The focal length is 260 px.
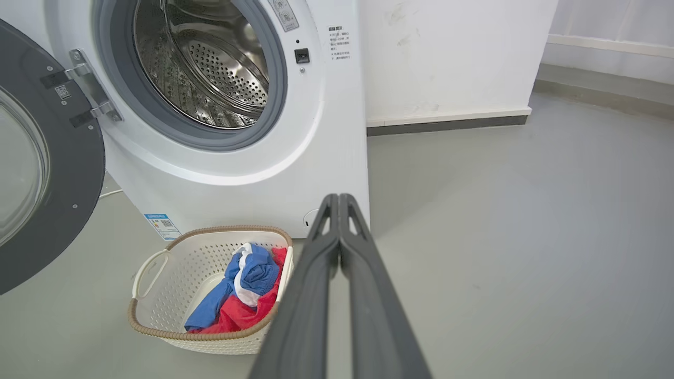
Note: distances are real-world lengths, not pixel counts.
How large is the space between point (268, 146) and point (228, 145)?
8.8 centimetres

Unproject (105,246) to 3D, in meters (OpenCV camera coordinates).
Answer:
(-0.758, 0.195, 0.839)

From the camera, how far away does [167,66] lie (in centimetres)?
75.5

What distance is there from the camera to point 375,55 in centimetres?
94.7

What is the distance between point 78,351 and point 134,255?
0.918 ft

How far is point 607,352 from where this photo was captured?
451 millimetres

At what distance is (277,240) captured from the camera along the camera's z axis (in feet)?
1.971

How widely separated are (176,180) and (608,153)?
4.442ft

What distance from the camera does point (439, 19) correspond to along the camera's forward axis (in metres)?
0.863

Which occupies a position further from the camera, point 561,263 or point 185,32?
point 185,32

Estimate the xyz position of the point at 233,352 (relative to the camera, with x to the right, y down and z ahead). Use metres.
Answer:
(-0.197, 0.322, 0.498)

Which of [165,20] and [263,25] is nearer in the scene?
[263,25]

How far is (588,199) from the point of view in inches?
28.75

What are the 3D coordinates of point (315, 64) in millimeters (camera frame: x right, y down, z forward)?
(-33, -208, 438)

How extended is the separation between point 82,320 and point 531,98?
189.7 cm

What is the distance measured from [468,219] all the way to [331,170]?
17.60 inches

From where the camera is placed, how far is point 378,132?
1.138 meters

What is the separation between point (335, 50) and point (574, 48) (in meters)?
1.571

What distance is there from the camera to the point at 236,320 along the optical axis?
1.518ft

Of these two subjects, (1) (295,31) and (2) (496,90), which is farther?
(2) (496,90)

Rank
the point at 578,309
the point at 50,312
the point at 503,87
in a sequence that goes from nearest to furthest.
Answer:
the point at 578,309 < the point at 50,312 < the point at 503,87

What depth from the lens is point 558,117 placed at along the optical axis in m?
1.088

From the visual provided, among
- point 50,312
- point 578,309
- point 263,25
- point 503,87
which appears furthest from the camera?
point 503,87
